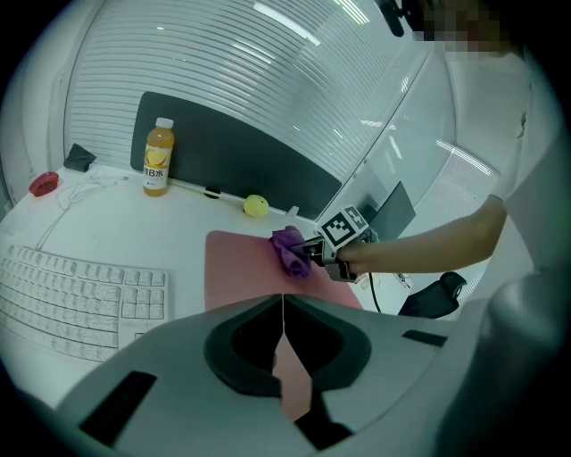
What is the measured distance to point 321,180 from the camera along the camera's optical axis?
1.761ft

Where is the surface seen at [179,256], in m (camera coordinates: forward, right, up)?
(0.218, -0.197, -0.052)

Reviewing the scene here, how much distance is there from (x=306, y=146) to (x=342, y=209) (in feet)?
1.152

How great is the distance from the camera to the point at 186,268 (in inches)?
8.30

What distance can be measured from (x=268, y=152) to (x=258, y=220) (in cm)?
23.1

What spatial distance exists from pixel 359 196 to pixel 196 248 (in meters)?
0.849

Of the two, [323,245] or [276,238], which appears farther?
[276,238]

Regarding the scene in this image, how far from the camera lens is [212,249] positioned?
272mm

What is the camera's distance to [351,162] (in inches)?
22.19

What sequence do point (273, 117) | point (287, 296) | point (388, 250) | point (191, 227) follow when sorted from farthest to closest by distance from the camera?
point (273, 117) → point (191, 227) → point (388, 250) → point (287, 296)

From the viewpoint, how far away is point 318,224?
0.740 meters

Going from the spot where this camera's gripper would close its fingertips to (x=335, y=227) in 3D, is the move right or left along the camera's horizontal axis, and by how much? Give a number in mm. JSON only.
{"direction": "right", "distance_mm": 96}

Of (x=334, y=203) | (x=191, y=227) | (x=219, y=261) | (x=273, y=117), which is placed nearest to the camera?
(x=219, y=261)

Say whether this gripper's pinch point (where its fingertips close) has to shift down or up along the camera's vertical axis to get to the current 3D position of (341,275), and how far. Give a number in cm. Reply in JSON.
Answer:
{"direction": "down", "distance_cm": 5.2}

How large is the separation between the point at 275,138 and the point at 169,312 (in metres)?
0.481

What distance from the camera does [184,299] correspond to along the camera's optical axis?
170 millimetres

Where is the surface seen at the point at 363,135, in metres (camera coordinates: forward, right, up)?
(0.482, 0.365, 0.428)

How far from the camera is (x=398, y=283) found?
0.753 meters

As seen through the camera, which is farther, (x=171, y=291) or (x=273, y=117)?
(x=273, y=117)

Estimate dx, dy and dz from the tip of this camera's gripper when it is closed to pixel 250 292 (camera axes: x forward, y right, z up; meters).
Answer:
(0.134, -0.072, -0.069)

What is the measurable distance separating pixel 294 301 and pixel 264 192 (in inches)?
17.95

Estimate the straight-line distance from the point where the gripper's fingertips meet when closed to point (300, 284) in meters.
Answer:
0.237

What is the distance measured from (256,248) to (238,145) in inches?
12.18

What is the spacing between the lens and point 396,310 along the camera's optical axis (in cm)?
47.6

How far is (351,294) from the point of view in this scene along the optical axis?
403 millimetres

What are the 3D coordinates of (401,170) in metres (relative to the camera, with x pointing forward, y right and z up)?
(0.708, 0.815, 0.412)

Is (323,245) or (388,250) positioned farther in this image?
(323,245)
